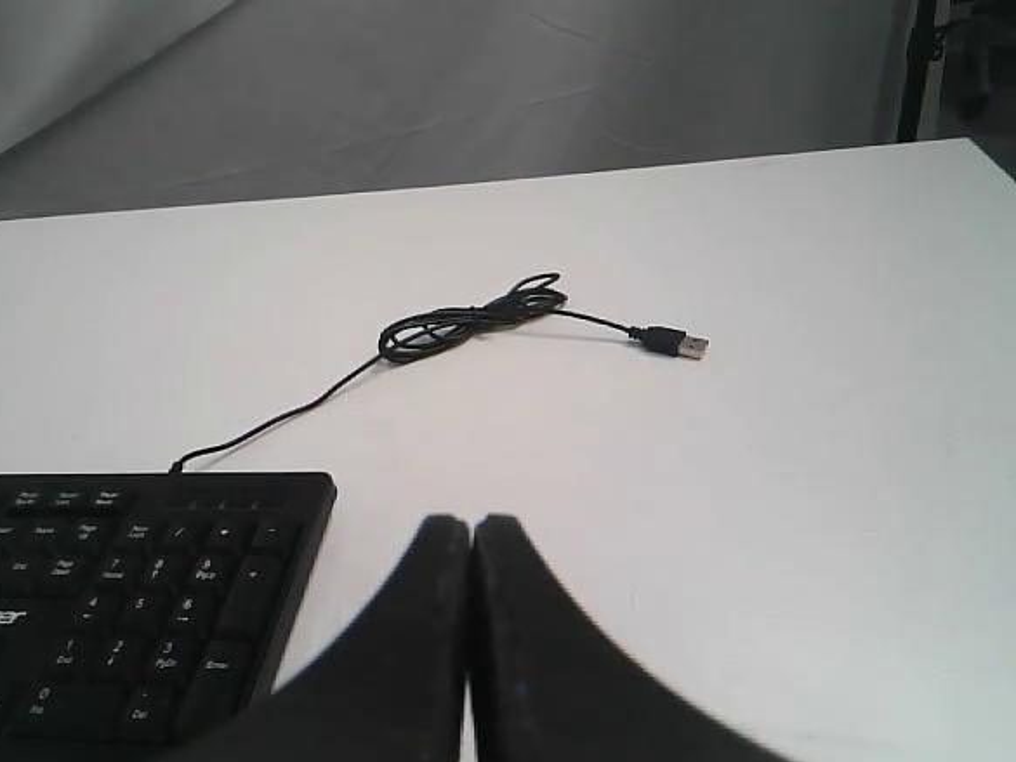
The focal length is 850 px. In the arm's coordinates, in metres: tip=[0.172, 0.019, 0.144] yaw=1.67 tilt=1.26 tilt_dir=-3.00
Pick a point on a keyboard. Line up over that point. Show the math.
Keyboard: pixel (98, 606)
Spot straight below the gripper: below the picture
Error right in the picture ≈ -0.156 m
Error up in the picture ≈ 0.129 m
Picture right, in the arm's axes = (cos(yaw), sin(yaw)) = (cos(1.67), sin(1.67)) = (-0.099, 0.995)
Picture up, in the arm's axes = (-sin(yaw), cos(yaw)) = (-0.995, -0.099)
Move = error right · picture right + error up · picture up = -0.156 · (-0.099, 0.995) + 0.129 · (-0.995, -0.099) = (-0.113, -0.168) m
Goal = tip + move = (0.172, 0.019) + (-0.113, -0.168) = (0.059, -0.149) m
Length of the move = √((-0.113)² + (-0.168)²) = 0.202 m
Lined up to begin with (within 0.02 m)? 0.202 ≥ 0.02, so no
